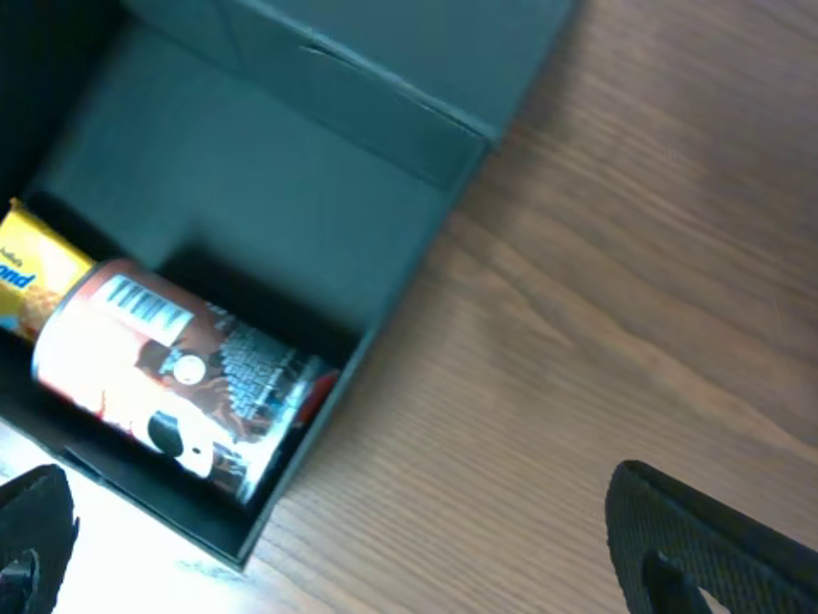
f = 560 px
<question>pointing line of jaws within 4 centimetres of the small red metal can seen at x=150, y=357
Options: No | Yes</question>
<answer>No</answer>
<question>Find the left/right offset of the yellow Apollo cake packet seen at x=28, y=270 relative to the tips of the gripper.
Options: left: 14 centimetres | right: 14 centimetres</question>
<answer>left: 14 centimetres</answer>
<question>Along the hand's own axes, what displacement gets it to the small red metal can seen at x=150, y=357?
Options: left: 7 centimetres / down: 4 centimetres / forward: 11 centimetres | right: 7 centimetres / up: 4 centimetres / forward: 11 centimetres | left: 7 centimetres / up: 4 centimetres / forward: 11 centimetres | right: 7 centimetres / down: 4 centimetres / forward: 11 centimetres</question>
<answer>left: 7 centimetres / down: 4 centimetres / forward: 11 centimetres</answer>
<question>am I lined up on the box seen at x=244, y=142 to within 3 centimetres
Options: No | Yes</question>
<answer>No</answer>
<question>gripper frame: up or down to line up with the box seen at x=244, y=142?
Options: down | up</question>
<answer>up</answer>
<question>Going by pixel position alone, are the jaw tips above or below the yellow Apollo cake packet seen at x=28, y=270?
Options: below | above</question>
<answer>below</answer>
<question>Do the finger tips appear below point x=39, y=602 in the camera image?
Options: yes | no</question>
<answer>no</answer>
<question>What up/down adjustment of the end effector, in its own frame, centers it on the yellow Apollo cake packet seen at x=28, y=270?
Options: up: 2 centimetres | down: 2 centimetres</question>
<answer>down: 2 centimetres</answer>
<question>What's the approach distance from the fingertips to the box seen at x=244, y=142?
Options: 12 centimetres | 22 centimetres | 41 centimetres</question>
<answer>22 centimetres</answer>
